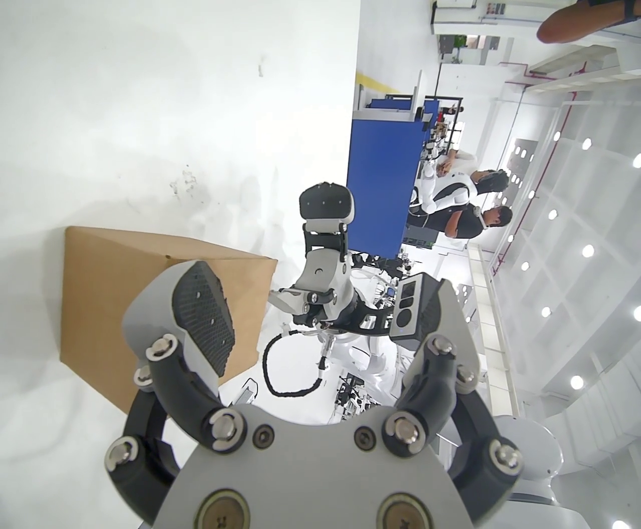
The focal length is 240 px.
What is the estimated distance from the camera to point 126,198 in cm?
14.5

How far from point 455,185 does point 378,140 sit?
1.487 metres

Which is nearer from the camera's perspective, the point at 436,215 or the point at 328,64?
the point at 328,64

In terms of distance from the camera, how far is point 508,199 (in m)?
5.868

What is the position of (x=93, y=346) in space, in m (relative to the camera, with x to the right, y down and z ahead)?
(-0.116, 0.040, 0.120)

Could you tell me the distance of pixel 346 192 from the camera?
22.8 cm

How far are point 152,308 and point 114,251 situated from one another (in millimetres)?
58

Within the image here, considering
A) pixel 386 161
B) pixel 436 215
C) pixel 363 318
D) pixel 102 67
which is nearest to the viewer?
pixel 102 67

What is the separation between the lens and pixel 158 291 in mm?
84

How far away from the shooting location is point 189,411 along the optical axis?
2.38 inches

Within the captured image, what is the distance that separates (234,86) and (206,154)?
0.066m

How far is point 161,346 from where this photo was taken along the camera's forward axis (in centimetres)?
7.1

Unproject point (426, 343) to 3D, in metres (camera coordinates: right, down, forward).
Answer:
(0.043, 0.027, 0.089)

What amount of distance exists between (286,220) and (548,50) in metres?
7.939

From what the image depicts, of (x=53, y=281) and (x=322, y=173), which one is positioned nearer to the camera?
(x=53, y=281)

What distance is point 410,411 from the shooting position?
6.4 centimetres

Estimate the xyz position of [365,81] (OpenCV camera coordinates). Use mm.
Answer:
(557, -1983, 2430)

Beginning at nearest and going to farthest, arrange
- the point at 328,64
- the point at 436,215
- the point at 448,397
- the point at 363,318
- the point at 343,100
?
the point at 448,397
the point at 363,318
the point at 328,64
the point at 343,100
the point at 436,215

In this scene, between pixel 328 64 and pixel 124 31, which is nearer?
pixel 124 31

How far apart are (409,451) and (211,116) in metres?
0.234

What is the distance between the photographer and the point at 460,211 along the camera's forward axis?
209.4 centimetres

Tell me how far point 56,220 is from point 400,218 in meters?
1.119

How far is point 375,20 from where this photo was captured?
7.396 ft
